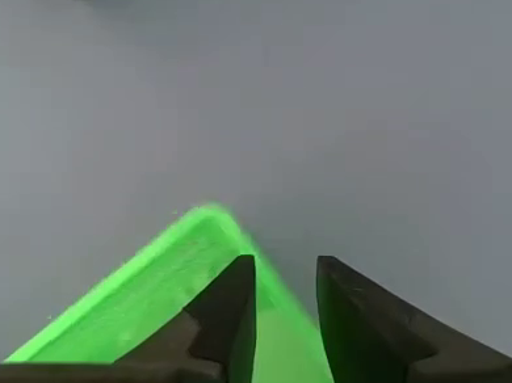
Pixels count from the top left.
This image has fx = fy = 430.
**Question:** Based on the wrist camera image, which vertical direction must the end effector shift to point directly at the green basket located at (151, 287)?
A. down B. up
**Answer:** A. down

**Question:** camera to the green basket distance pls
A. 205 mm B. 341 mm
**Answer:** A. 205 mm

**Question:** left or right of the jaws: the green basket
A. right B. left
**Answer:** B. left

